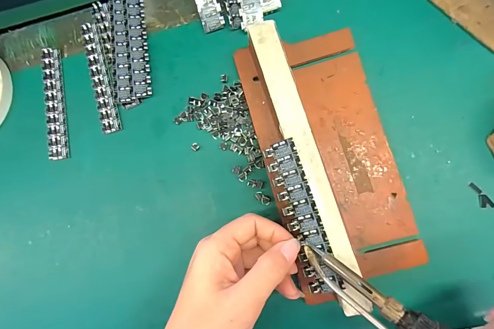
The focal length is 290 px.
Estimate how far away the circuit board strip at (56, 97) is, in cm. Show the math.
Edges: (50, 47), (59, 159)
Physical size ≈ 10.8 cm
Size in the image = sqrt((59 - 50)^2 + (159 - 47)^2) = 112 px
Distance from the camera = focal length * physical size / size in the image = 290 * 10.8 / 112 = 28.0 cm
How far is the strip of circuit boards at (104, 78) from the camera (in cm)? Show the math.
Edges: (89, 22), (113, 132)
Physical size ≈ 10.6 cm
Size in the image = sqrt((113 - 89)^2 + (132 - 22)^2) = 113 px
Distance from the camera = focal length * physical size / size in the image = 290 * 10.6 / 113 = 27.2 cm
